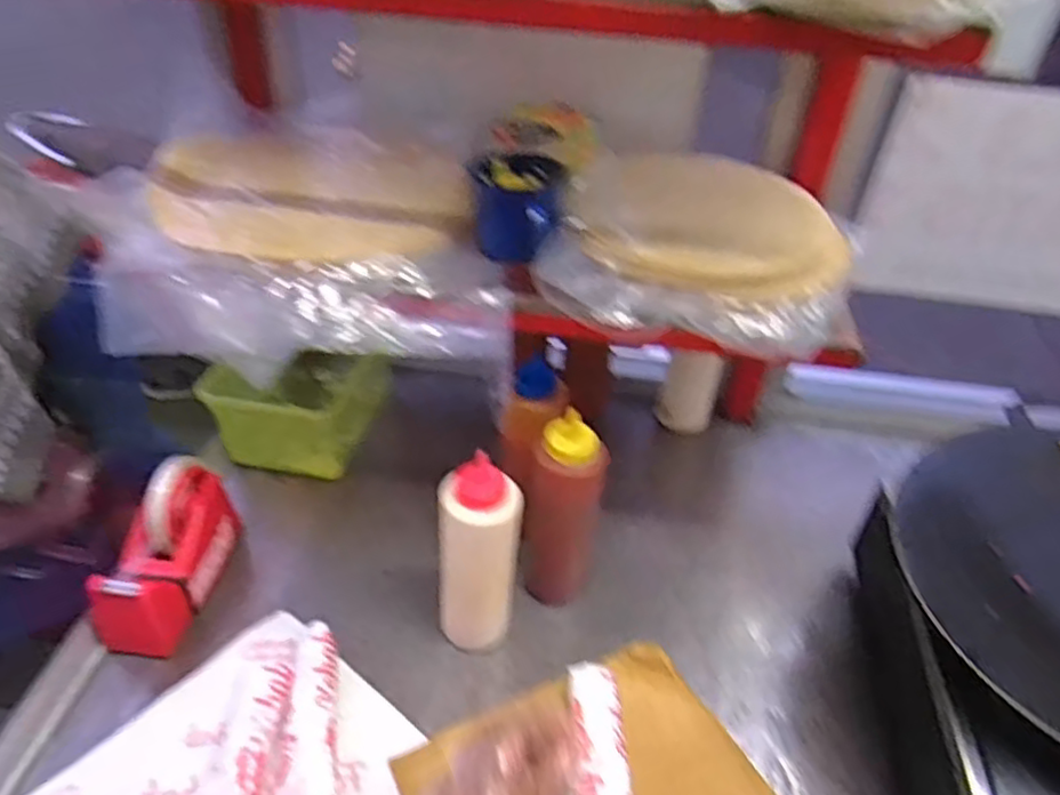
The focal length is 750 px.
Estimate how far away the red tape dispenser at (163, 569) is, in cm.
67.4
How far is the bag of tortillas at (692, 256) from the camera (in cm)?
61.8
